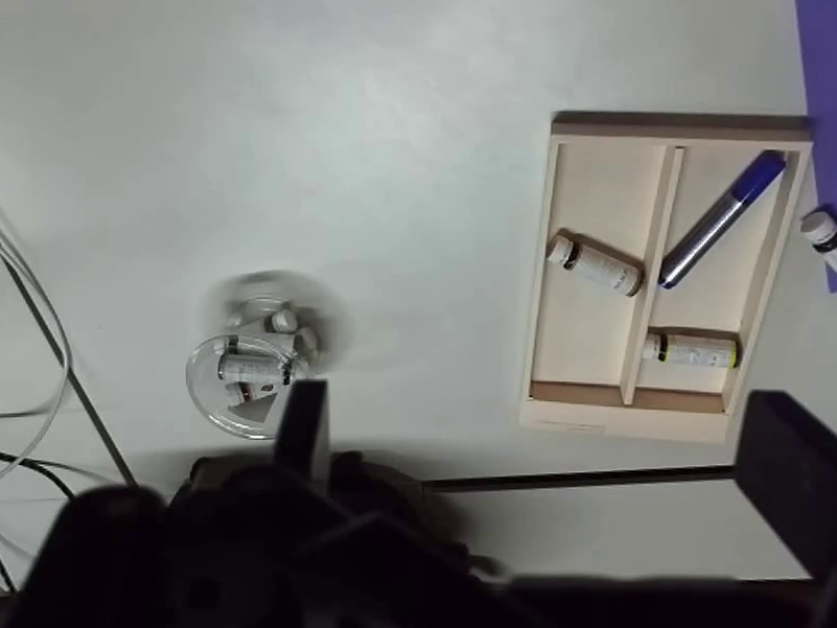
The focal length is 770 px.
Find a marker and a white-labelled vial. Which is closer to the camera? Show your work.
Marker: at (764, 169), depth ≈ 56.2 cm
White-labelled vial: at (671, 347), depth ≈ 65.3 cm
Comparison: 56.2 < 65.3
Closer to the camera: marker
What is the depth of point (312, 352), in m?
0.72
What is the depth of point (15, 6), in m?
0.60
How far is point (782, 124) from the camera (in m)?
0.56
